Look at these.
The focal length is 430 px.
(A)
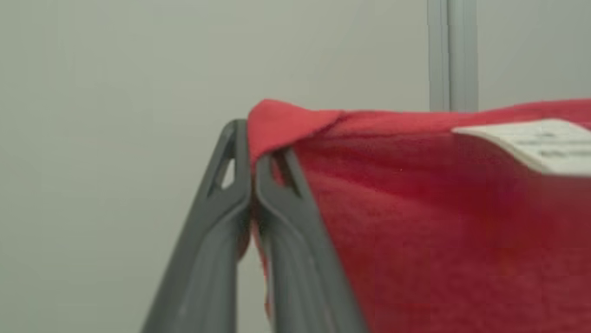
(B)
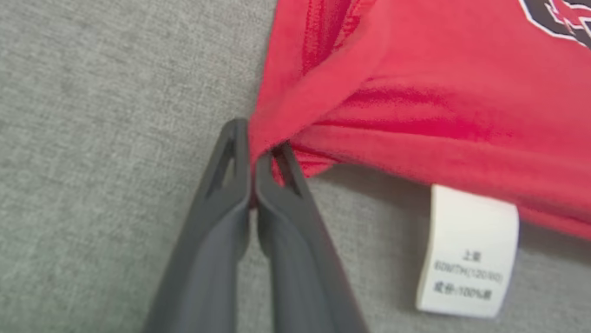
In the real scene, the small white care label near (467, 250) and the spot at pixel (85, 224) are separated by 10 cm, point to point.
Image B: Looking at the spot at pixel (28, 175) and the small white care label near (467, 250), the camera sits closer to the spot at pixel (28, 175).
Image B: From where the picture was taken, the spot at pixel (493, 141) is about 15 cm away.
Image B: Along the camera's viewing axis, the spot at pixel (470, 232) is 12 cm out.
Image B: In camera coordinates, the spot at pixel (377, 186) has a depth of 13 cm.
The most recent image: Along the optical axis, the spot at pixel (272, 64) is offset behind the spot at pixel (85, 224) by 3 cm.
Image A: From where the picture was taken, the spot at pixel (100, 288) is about 50 cm away.
